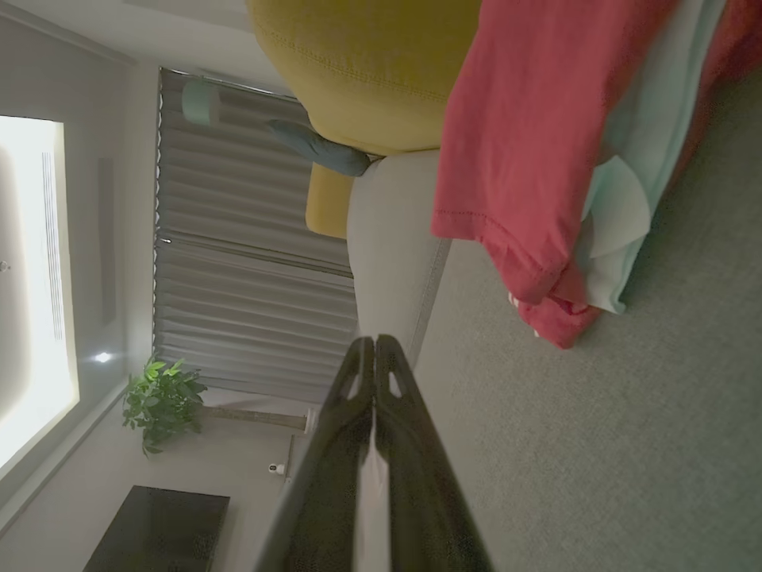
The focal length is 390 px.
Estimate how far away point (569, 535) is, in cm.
17.8
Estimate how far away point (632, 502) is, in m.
0.151
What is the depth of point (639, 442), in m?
0.152
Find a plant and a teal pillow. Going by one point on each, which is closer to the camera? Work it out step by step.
Plant: at (160, 398), depth: about 333.8 cm
Teal pillow: at (329, 153), depth: about 177.3 cm
Compare the depths: 177.3 < 333.8
Closer: teal pillow
